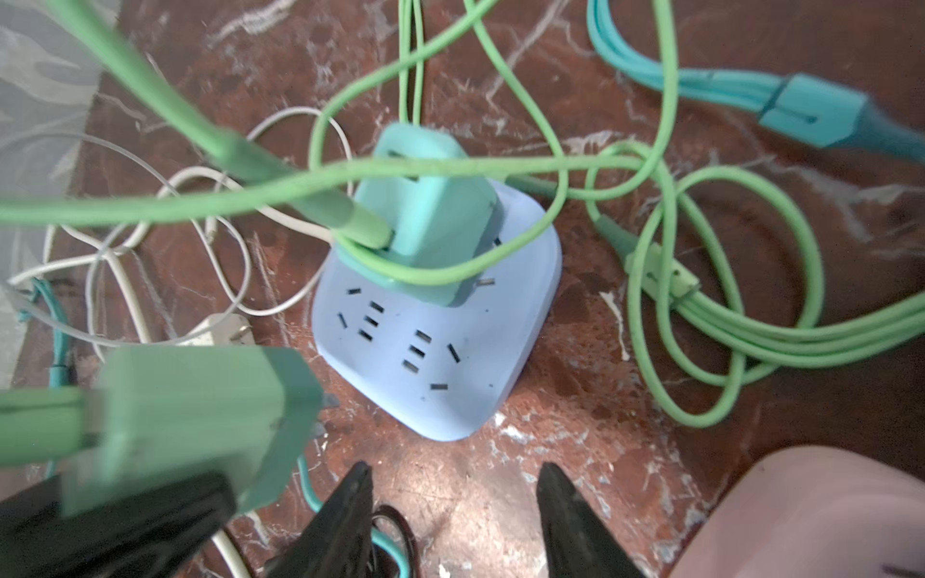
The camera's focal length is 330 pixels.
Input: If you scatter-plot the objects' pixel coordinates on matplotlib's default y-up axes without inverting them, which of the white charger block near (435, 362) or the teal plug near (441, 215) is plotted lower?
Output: The teal plug
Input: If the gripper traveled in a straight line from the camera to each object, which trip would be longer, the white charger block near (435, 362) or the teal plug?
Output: The white charger block
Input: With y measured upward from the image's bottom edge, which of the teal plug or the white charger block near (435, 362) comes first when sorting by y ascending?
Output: The white charger block
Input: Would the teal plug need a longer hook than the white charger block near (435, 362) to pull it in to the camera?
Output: No
